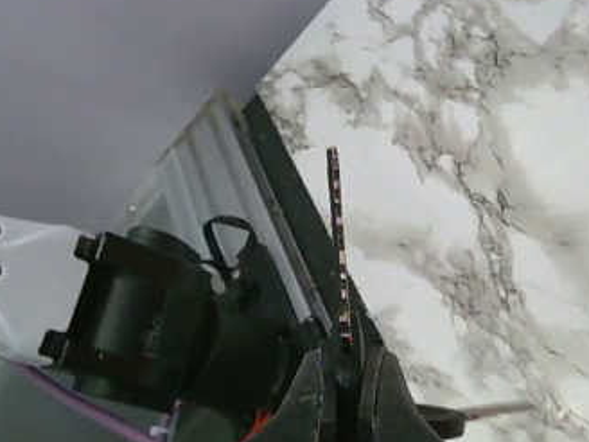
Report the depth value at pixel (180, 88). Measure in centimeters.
About 64.3 cm.

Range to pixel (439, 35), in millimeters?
About 465 mm.

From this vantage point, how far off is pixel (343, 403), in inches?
About 4.4 in.

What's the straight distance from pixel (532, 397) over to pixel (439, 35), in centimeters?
About 25.6 cm.

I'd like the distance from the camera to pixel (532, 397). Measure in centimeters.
About 31.1 cm.

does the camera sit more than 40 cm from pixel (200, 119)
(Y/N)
Y.

